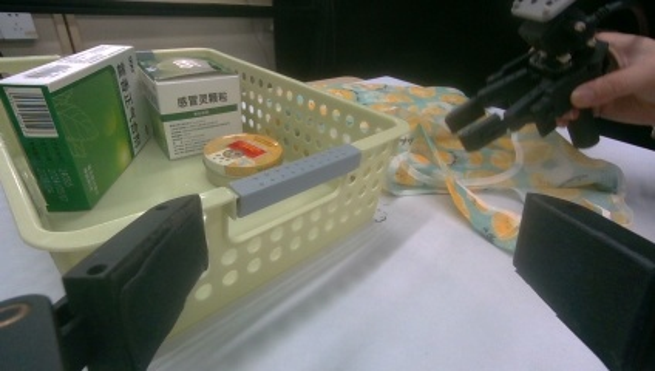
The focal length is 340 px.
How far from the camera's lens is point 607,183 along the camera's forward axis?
32.2 centimetres

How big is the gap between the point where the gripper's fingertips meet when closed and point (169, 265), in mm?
61

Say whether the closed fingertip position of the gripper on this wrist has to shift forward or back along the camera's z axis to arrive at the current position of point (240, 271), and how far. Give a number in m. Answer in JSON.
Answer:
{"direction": "forward", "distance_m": 0.067}

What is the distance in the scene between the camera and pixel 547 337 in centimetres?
19.3

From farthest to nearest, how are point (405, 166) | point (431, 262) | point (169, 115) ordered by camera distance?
point (405, 166), point (169, 115), point (431, 262)

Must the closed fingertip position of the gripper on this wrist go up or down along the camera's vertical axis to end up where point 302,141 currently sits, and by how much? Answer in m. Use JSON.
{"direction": "up", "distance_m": 0.049}

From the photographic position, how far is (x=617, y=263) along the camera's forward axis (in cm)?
6.2

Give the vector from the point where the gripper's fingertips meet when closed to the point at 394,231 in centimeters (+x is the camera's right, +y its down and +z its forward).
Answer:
(4.3, 2.8, 15.0)

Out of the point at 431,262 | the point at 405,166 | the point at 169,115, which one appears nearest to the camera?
the point at 431,262

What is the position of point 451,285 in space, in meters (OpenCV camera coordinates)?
(0.082, 0.066, 0.221)

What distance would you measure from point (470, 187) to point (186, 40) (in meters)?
1.440

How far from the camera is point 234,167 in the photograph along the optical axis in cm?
27.5

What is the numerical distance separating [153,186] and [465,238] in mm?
259

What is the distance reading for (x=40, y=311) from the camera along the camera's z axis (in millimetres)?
52

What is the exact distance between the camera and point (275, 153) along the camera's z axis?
0.987 ft

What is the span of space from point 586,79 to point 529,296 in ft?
0.627

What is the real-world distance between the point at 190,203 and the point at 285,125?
247 millimetres

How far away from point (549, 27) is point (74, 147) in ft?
1.186

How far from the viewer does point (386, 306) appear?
0.200m

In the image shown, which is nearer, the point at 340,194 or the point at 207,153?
the point at 340,194

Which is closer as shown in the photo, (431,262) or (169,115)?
(431,262)

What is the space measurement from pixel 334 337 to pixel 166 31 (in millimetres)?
1499

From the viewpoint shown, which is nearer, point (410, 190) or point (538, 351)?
point (538, 351)

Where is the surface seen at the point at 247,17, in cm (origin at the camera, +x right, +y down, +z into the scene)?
(-36.7, -77.1, 153.2)

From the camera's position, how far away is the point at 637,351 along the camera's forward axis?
6.0cm

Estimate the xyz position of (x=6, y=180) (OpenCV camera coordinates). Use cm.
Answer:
(-12.8, -0.2, 13.3)

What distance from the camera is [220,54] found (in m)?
0.370
